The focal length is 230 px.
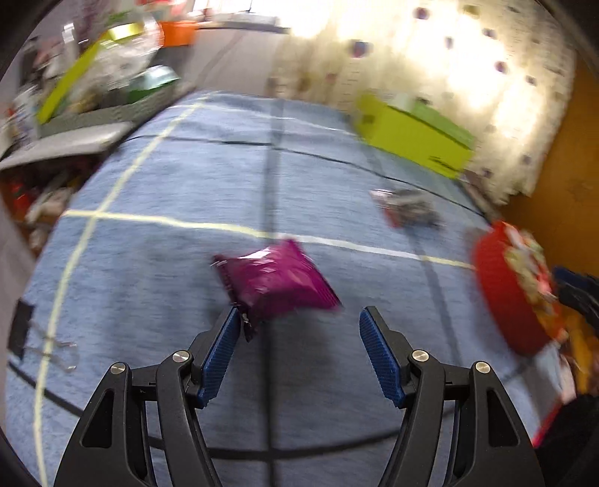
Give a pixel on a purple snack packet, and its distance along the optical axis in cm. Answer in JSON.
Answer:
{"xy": [277, 284], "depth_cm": 12.5}

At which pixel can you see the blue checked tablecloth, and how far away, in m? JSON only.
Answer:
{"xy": [168, 262], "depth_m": 0.144}

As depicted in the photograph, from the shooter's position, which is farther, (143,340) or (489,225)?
(489,225)

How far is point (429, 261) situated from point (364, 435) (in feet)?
0.61

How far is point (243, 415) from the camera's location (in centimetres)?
9.9

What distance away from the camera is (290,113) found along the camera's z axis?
1.330ft

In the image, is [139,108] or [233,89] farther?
[233,89]

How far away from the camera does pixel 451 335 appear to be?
6.57 inches

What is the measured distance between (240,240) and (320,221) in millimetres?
79

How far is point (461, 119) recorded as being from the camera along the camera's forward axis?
0.60 m

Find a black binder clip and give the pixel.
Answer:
[23, 329]

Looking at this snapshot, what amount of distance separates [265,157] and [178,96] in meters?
0.43

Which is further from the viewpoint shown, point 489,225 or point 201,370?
point 489,225

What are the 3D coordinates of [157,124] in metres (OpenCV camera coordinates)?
(-0.217, -0.196, 0.267)

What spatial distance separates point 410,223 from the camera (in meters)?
0.25

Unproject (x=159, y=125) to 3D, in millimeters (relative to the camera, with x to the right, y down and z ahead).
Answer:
(-211, -192, 267)

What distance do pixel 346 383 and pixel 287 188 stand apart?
0.19 m

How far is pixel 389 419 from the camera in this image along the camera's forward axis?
11.2cm

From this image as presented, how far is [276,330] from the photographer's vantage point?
13.8 cm

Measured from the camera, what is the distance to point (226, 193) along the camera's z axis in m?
0.20
